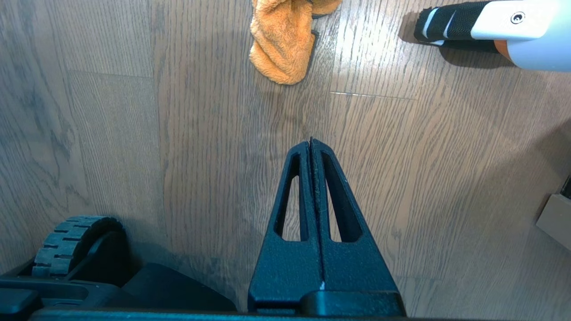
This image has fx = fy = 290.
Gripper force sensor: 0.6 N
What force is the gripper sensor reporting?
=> The gripper force sensor is reporting 0.6 N.
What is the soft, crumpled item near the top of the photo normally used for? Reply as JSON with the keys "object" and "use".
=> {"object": "cloth", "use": "wiping and cleaning surfaces"}
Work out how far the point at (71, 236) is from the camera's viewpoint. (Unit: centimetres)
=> about 40 cm
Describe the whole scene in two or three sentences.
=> The camera looks down at a brown wood-grain floor, with a black gripper with slotted fingers pointing up from the bottom edge. An orange cloth lies near the top, and a white and black object reaches in from the upper right. At the lower left is a black wheel with a ridged tread.
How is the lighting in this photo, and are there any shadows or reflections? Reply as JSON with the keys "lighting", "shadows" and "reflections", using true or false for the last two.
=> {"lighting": "bright enough to see clearly, but uneven", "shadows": true, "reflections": true}
